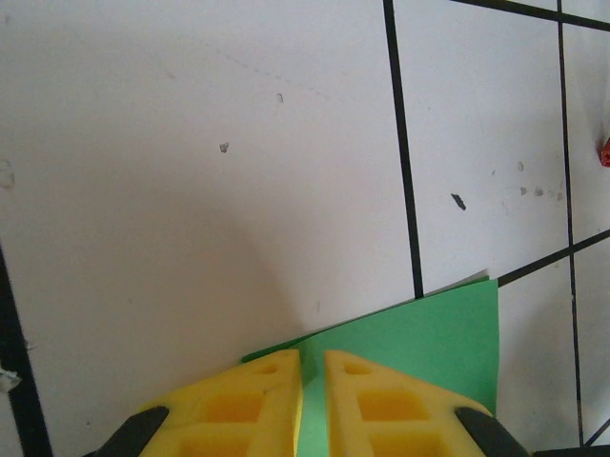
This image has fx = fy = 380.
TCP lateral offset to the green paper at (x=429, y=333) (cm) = 4 right
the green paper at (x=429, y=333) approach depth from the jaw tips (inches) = 1
